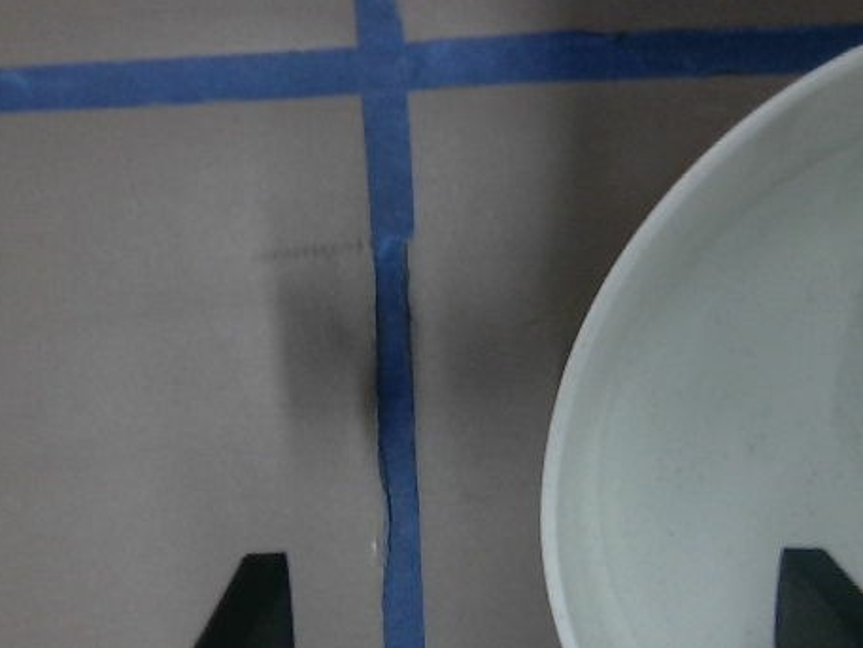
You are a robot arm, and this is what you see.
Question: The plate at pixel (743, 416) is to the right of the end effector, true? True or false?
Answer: True.

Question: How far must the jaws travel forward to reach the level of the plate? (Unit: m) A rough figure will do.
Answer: 0.06

